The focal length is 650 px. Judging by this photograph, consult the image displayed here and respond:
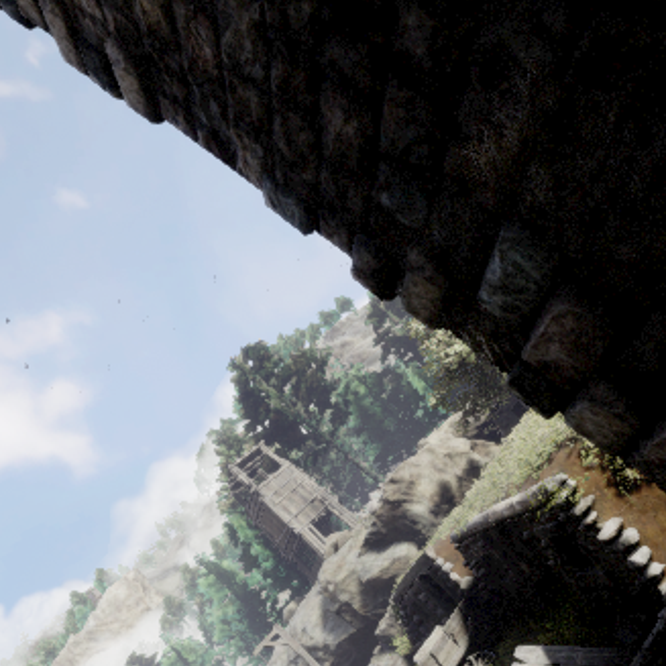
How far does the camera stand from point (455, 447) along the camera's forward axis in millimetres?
30908

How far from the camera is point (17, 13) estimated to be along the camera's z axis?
574 cm

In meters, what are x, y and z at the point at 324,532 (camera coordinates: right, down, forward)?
(-0.49, 13.26, 41.72)

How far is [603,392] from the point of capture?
11.5 feet

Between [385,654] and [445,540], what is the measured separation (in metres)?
11.0

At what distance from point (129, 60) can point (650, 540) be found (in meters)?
9.08

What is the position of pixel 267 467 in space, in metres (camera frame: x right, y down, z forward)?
(-5.13, 10.93, 51.13)

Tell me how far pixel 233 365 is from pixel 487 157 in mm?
45922

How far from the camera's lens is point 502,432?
1198 inches

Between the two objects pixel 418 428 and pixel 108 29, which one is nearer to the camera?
pixel 108 29

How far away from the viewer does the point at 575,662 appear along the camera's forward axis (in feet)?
34.5

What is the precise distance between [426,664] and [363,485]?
54705mm

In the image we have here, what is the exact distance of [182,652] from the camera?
2408 inches

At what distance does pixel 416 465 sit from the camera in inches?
1153

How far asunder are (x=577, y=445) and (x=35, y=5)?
30.7ft

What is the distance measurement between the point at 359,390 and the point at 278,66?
49.6 metres

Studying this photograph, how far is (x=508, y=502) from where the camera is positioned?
12548 millimetres

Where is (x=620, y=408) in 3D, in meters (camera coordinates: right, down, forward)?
(1.55, 0.42, 3.49)

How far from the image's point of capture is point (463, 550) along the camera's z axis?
1748cm
